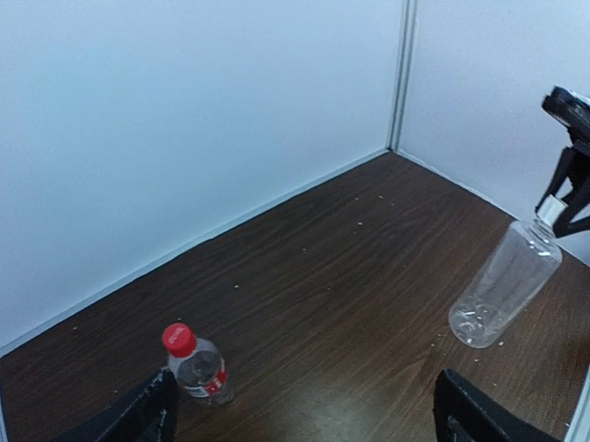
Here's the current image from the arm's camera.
Looking through the camera, point (339, 101) is about 26.8 in away.
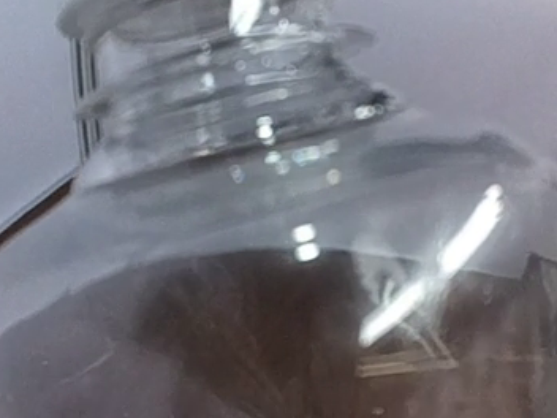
Looking through the camera, point (390, 16) is about 23.4 in away.
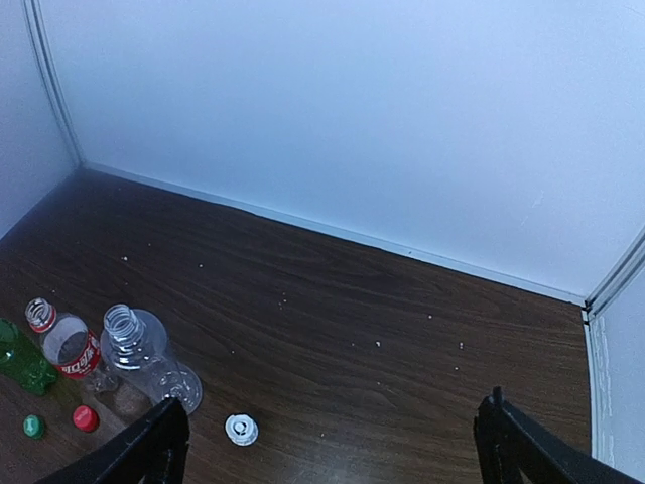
Looking through the camera, point (222, 386) is about 14.3 in away.
